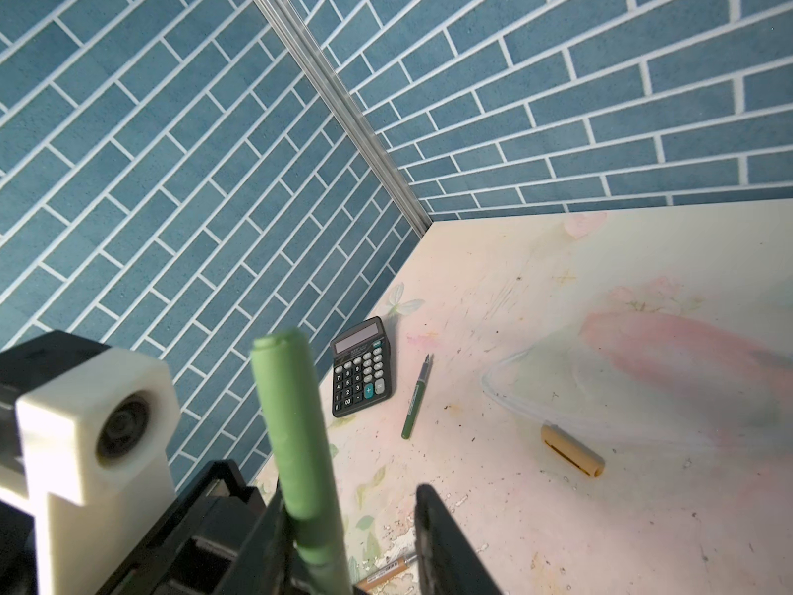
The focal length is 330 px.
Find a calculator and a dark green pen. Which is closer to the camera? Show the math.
Calculator: at (360, 376), depth ≈ 57.0 cm
Dark green pen: at (415, 398), depth ≈ 48.1 cm
Comparison: 48.1 < 57.0
Closer: dark green pen
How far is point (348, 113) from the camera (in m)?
0.644
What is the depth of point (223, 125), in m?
0.557
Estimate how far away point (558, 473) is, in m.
0.324
